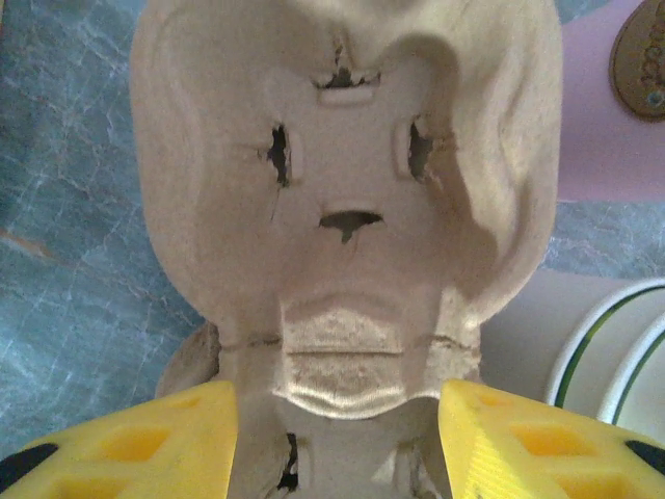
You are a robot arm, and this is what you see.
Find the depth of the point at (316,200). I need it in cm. 13
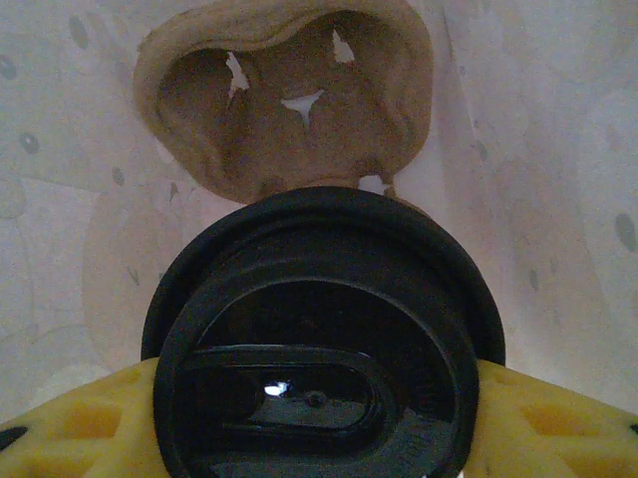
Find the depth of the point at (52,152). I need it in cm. 22
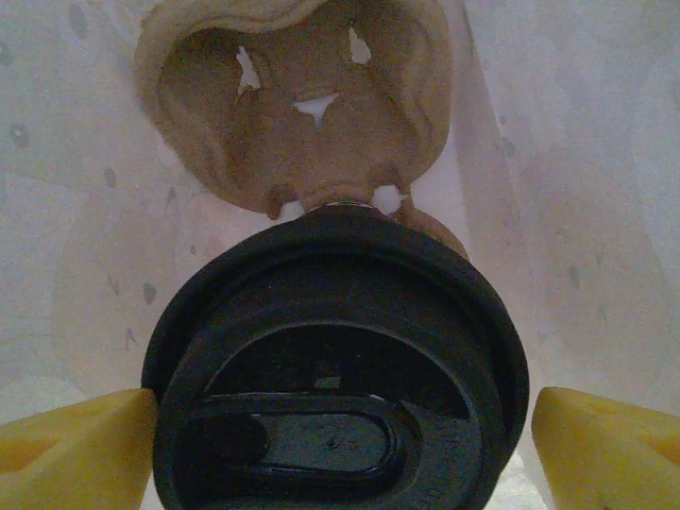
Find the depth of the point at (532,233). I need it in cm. 20
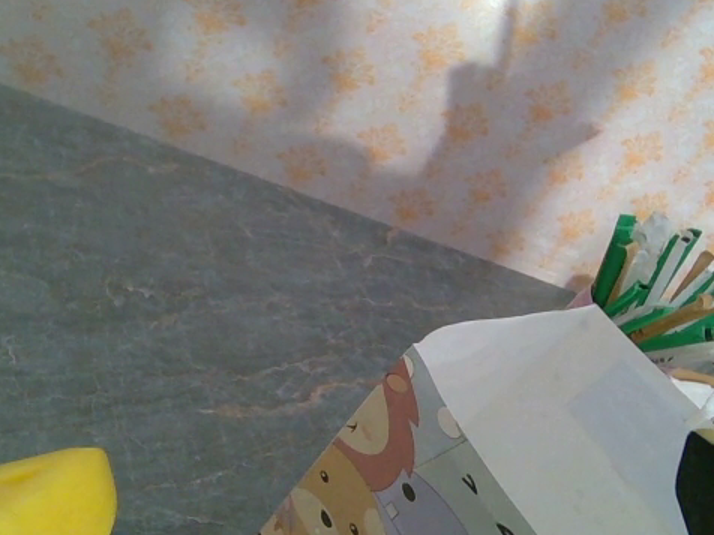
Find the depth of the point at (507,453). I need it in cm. 17
